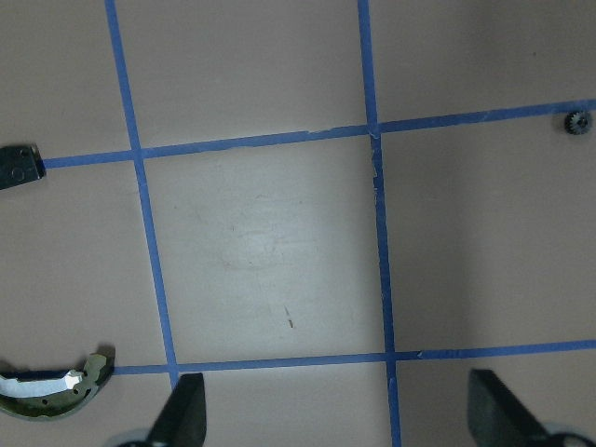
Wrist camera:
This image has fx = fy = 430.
What's the move from fingertips to the small dark bearing gear at (578, 121), per gripper axis?
A: left: 24.0 cm; down: 12.5 cm; forward: 25.2 cm B: left: 24.0 cm; up: 12.5 cm; forward: 25.2 cm C: right: 24.0 cm; up: 12.5 cm; forward: 25.2 cm D: right: 24.0 cm; down: 12.5 cm; forward: 25.2 cm
C
